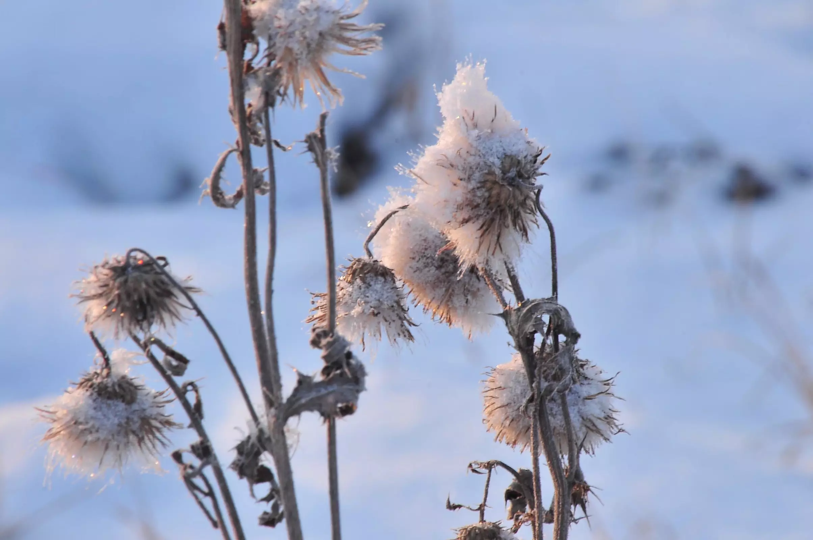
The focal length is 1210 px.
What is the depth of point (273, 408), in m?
0.233
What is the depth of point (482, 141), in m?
0.269
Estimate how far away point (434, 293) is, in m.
0.298
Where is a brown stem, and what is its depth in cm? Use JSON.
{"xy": [206, 324], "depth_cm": 24.6}
